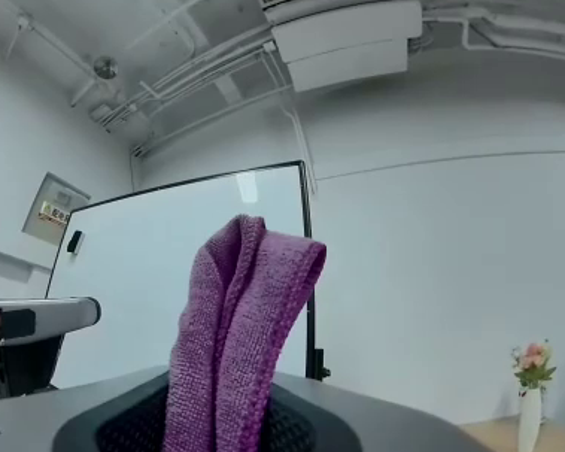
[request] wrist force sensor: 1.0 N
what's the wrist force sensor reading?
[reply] 1.0 N
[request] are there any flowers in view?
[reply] yes, there are some flowers in a white vase on the right.
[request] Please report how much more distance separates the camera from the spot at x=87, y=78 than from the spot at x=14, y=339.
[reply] about 135.5 centimetres
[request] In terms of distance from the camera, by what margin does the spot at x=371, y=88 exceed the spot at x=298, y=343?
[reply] about 136.7 centimetres
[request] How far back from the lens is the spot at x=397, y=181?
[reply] about 145.8 centimetres
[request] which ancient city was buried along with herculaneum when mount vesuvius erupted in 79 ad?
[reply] pompeii was buried in that eruption.
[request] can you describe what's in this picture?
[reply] a purple cloth is held up close to the camera in a white room with a big whiteboard, exposed pipes on the ceiling and a vase of flowers off to the right.
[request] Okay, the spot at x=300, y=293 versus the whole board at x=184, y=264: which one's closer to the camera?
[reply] the spot at x=300, y=293
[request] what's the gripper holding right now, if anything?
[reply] it looks like it's holding a purple cloth.
